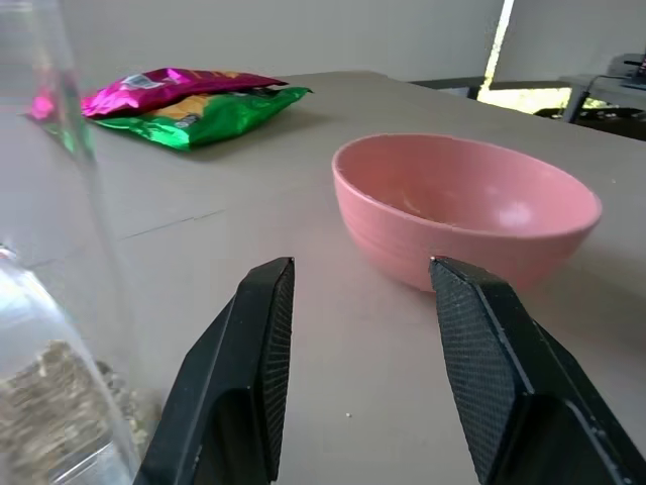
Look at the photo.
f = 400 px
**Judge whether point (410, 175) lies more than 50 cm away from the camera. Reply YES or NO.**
NO.

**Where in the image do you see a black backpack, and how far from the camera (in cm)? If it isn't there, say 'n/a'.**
n/a

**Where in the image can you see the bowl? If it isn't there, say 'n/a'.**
(465, 207)

